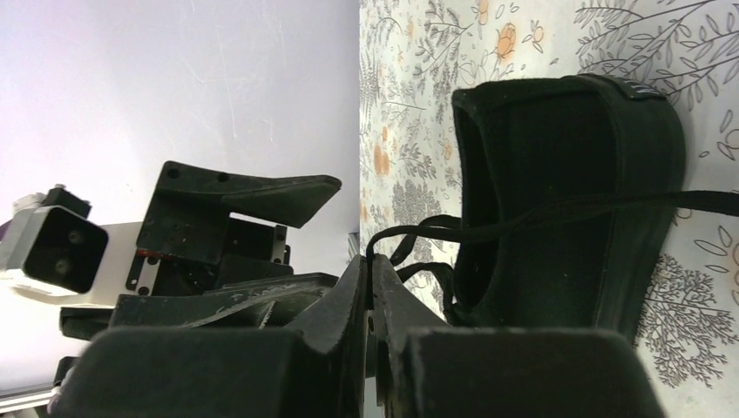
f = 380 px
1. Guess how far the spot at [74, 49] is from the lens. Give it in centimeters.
56.7 centimeters.
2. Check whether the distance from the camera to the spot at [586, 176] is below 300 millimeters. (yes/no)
Yes
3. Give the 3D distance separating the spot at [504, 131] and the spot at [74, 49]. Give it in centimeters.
Somewhere around 70.0 centimeters.
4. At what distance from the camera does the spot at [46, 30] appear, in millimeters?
The spot at [46, 30] sits about 549 millimeters away.
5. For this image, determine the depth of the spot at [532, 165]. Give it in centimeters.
Estimated at 13.1 centimeters.
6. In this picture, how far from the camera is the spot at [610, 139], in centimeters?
Its depth is about 12.6 centimeters.
